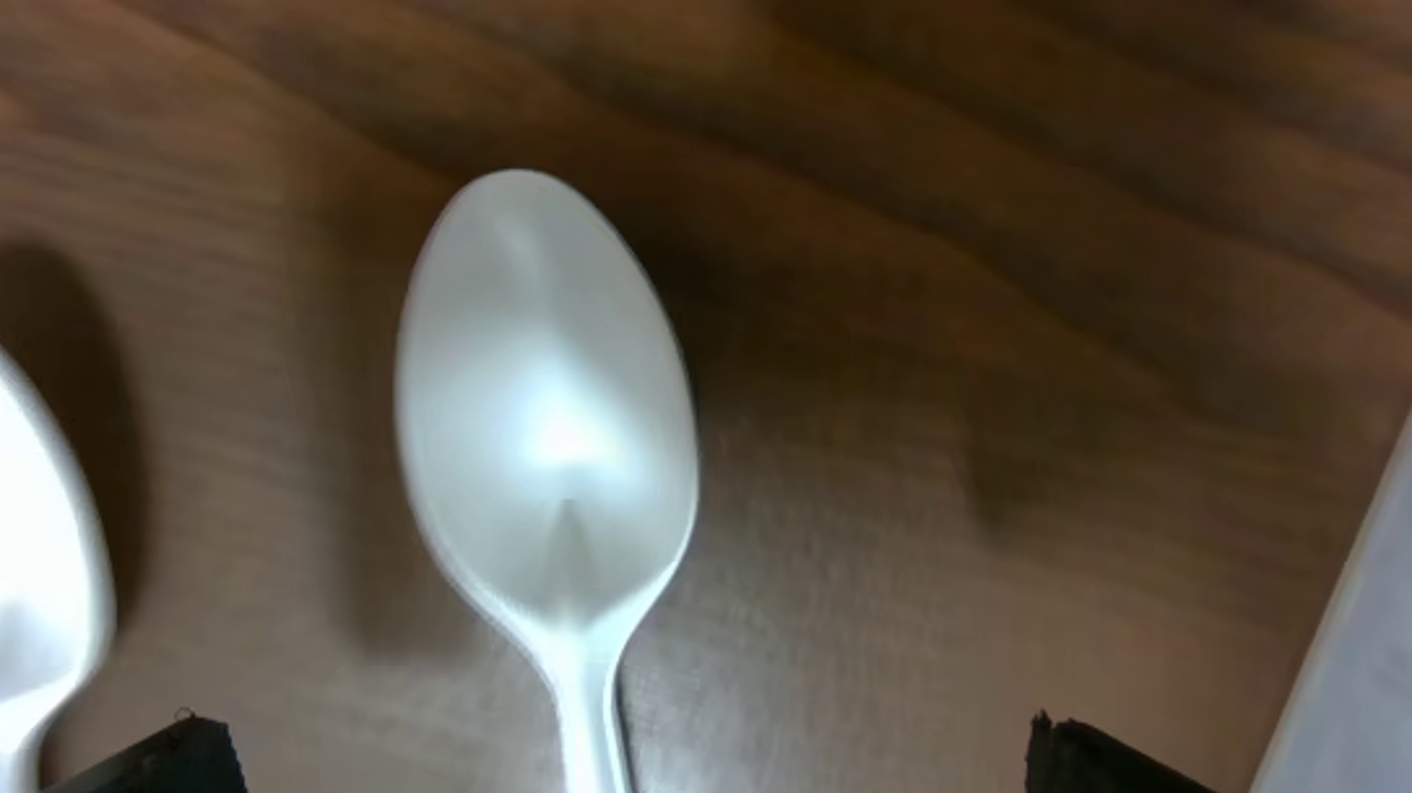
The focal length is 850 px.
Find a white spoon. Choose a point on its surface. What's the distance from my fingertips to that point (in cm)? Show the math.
Where the fingertips would meet: pixel (614, 767), depth ≈ 9.5 cm
White spoon: pixel (544, 401), depth ≈ 10.7 cm
Forward = object depth − fingertip depth = 10.7 − 9.5 = 1.2 cm
Right of the fingertips ≈ -0.9 cm
Down from the fingertips ≈ -4.2 cm
Distance = √(forward² + right² + down²) = √(1.2² + (-0.9)² + (-4.2)²) = 4.5 cm
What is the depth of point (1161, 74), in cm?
10.7
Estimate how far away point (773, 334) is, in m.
0.12
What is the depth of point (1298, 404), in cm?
11.6
